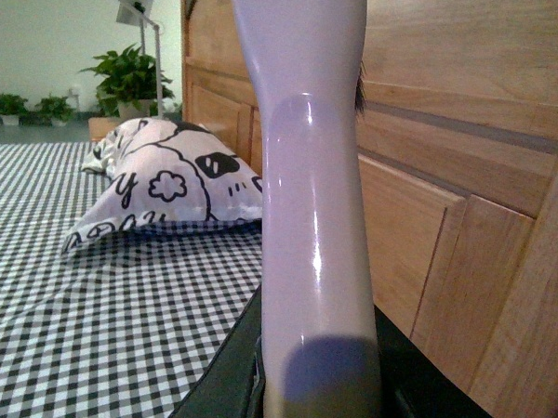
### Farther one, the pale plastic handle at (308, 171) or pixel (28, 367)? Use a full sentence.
Checking the pale plastic handle at (308, 171) against pixel (28, 367), the farther from the camera turns out to be pixel (28, 367).

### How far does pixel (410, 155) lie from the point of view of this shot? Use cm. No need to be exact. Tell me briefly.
The z-distance from the camera to pixel (410, 155) is 44cm.

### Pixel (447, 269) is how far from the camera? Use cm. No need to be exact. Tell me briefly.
The distance between the lens and pixel (447, 269) is 40cm.

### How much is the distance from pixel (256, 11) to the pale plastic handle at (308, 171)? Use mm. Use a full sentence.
The pale plastic handle at (308, 171) lies at a distance from pixel (256, 11) of about 51mm.

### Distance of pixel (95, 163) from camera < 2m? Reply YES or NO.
YES

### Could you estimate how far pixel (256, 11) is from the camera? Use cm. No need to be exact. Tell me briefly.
In this image, the depth of pixel (256, 11) is roughly 10cm.

